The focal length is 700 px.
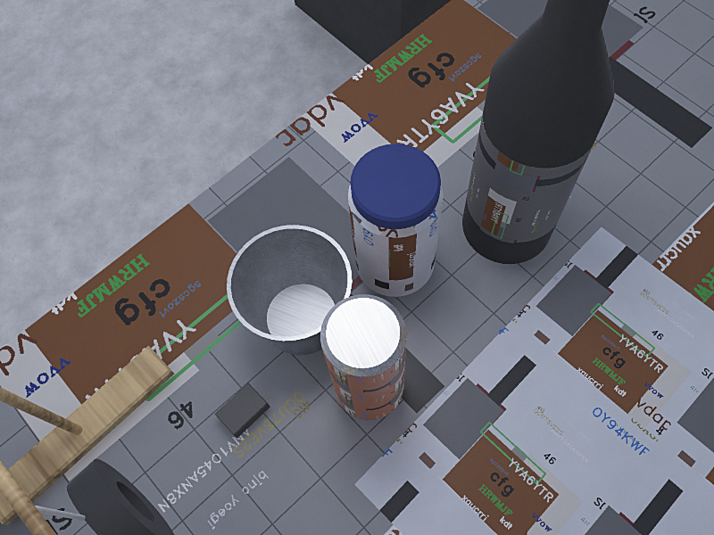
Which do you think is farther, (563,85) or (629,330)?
(629,330)

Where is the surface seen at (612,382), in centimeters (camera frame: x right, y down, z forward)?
(19.8, 8.9, 53.9)

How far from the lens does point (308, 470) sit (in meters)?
0.523

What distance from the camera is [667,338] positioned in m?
0.551

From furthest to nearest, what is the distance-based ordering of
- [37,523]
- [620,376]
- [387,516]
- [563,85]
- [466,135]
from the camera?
[466,135], [620,376], [387,516], [563,85], [37,523]

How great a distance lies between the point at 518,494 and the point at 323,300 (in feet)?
0.693

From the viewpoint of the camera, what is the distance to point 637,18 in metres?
0.684

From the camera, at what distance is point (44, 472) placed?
0.520m

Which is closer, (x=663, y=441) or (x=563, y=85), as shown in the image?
(x=563, y=85)

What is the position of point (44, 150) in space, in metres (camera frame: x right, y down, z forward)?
(-0.769, -0.289, 1.713)

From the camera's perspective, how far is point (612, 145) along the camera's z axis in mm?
626

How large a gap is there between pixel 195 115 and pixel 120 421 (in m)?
1.311

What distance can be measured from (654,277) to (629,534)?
204 millimetres

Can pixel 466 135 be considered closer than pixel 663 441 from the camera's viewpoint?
No

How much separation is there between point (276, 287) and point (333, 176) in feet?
0.398

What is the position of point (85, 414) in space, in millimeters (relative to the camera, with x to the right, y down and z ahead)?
(-209, 113, 536)

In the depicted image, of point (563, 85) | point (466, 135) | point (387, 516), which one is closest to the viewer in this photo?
point (563, 85)

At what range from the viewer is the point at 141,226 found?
1.613m

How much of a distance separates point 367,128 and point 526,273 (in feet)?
0.651

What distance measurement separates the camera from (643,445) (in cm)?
51.9

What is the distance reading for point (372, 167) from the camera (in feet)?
1.546

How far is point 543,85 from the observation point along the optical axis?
15.56 inches

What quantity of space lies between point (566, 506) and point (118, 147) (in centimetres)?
148.5
